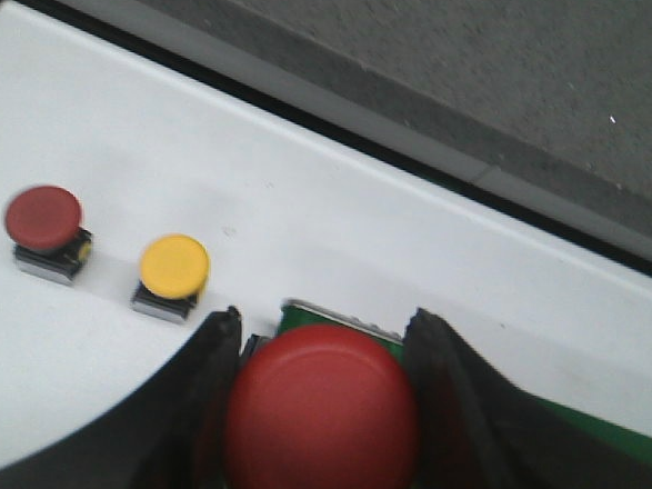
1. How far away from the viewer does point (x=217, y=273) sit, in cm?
39.0 centimeters
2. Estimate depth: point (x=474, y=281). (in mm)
457 millimeters
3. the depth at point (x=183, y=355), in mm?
98 millimeters
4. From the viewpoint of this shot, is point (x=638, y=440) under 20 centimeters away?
nope
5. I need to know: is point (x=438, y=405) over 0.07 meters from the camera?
yep
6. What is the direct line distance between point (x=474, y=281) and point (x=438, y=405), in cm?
37.2 centimeters
